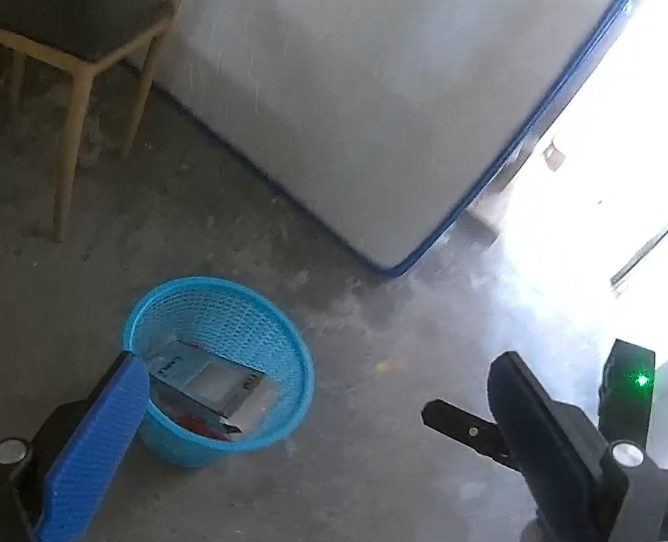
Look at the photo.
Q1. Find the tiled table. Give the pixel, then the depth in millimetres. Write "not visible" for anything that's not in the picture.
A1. not visible

Q2. Depth of the surface at (463, 160) from the viewer? Give it in millimetres. Just the number.
A2. 963

Q3. Locate a grey concrete floor with one point. Write "not visible" for anything that's not in the picture.
A3. (351, 539)

